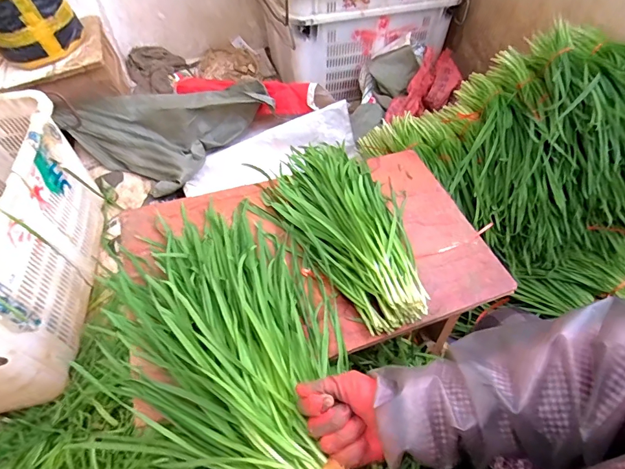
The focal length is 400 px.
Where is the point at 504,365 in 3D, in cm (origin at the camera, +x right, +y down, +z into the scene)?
(20.2, 13.8, 40.2)

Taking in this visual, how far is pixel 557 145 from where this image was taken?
2.639 ft

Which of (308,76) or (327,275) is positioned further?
(308,76)

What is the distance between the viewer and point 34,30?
118.6 cm

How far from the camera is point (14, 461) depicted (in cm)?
85.2

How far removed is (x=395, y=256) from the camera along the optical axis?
0.613 meters

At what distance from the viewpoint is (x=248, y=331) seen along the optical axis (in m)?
0.528

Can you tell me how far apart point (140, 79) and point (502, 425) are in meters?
1.733

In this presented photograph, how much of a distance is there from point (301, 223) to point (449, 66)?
115.3 cm

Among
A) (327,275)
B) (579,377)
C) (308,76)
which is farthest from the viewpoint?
(308,76)

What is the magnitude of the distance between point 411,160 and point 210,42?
4.547 feet

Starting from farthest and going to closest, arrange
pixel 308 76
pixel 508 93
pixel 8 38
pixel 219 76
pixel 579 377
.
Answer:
pixel 219 76
pixel 308 76
pixel 8 38
pixel 508 93
pixel 579 377

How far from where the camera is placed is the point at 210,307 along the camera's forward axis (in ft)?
1.859

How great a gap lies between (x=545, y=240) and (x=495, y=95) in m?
0.432

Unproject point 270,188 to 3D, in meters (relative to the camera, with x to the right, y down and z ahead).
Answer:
(-0.079, -0.089, 0.782)

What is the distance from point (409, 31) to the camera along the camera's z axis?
1.465 metres

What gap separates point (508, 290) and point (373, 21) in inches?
45.56

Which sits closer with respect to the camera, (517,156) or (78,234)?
(517,156)

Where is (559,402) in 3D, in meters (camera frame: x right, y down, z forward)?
(0.230, 0.156, 0.351)

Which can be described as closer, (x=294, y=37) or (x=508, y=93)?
(x=508, y=93)

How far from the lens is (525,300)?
2.933ft

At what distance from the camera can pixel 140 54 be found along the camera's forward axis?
167.4 centimetres

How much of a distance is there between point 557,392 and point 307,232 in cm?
43.2
